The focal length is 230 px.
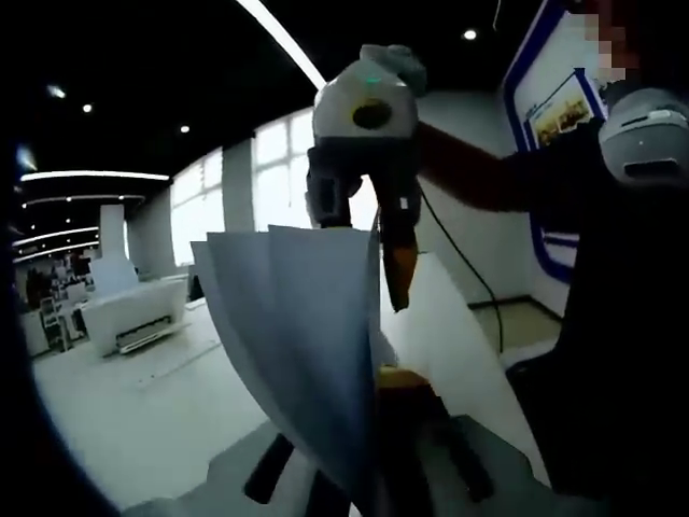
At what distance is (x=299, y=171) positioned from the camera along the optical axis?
2545 mm

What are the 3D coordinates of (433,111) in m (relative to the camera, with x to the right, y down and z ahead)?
(0.788, -1.652, 2.085)

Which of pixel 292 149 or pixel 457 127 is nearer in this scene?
pixel 457 127

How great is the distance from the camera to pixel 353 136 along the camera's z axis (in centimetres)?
13.9

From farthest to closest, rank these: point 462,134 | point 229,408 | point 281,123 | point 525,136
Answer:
point 281,123, point 462,134, point 525,136, point 229,408

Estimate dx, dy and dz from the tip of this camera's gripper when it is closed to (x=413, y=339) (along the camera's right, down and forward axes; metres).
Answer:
(0.097, 0.100, 0.273)

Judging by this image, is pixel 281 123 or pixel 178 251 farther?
pixel 178 251

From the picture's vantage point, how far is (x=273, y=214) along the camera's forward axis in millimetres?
2683

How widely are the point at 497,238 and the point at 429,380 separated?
2.299 meters

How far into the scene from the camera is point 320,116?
0.130m

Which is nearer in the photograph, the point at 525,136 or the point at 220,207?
the point at 525,136

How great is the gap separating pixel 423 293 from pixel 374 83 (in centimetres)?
62.9

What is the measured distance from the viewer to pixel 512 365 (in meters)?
0.348

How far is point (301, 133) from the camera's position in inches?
98.16

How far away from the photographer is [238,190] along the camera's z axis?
107.26 inches

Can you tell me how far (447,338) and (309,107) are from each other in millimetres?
3018

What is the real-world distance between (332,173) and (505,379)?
0.312m

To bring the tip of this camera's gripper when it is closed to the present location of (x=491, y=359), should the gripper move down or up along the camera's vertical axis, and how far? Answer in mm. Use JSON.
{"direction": "down", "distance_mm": 101}

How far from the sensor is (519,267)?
2061 mm

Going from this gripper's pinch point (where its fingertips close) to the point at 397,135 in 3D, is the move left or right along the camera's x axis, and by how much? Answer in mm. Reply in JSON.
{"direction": "right", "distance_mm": 26}

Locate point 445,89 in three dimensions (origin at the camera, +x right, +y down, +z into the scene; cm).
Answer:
(95.8, -197.0, 199.3)

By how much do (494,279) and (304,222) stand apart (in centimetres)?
225.2

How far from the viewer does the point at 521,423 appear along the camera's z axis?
0.144m

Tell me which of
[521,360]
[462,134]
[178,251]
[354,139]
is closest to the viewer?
[354,139]

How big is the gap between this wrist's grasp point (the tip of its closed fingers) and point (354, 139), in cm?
13.4

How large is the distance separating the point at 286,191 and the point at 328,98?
9.021ft

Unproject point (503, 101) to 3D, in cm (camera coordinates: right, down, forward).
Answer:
(162.4, -181.6, 178.6)
